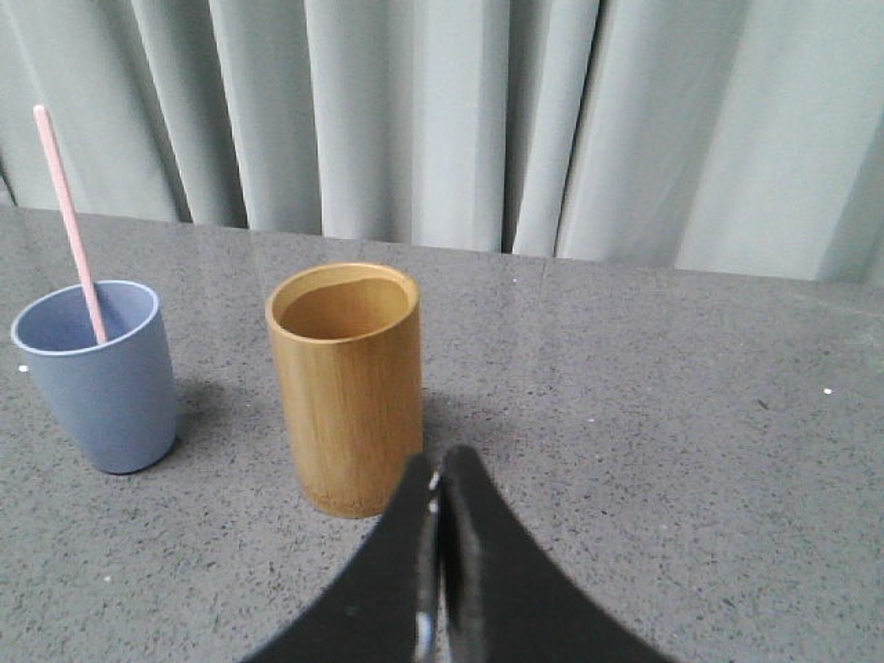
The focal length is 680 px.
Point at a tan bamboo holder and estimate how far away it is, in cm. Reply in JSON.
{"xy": [346, 318], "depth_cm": 40.4}
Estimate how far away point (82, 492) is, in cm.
41.9
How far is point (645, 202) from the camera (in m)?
0.639
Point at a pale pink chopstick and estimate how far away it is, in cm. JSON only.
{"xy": [44, 123], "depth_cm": 39.6}
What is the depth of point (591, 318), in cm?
57.8
